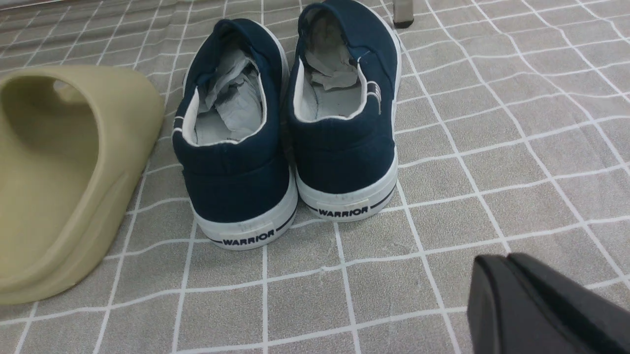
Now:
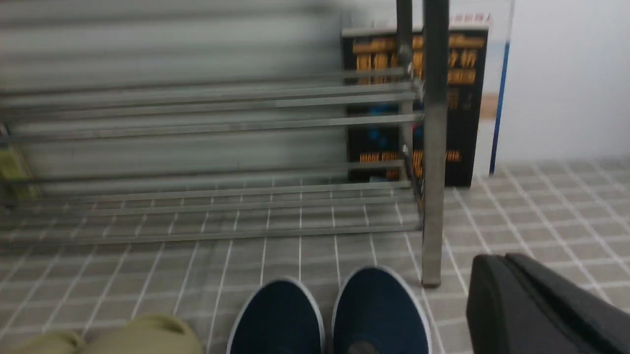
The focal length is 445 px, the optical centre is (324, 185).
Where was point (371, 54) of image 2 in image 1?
out of view
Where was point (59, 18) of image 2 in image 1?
out of view
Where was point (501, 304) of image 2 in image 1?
on the gripper
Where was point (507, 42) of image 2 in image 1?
out of view
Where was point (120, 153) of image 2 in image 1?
out of view
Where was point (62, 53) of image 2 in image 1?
out of view
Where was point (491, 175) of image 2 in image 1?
out of view
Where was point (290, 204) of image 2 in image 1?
out of view
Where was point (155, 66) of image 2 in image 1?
out of view
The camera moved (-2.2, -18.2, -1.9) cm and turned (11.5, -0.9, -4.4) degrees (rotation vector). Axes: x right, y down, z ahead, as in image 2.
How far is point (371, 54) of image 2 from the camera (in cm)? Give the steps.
Same point in image 1: out of view, so can't triangulate
Depth by eye ≈ 59.1 cm
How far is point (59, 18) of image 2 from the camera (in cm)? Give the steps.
Same point in image 1: out of view, so can't triangulate
Depth by eye ≈ 60.1 cm
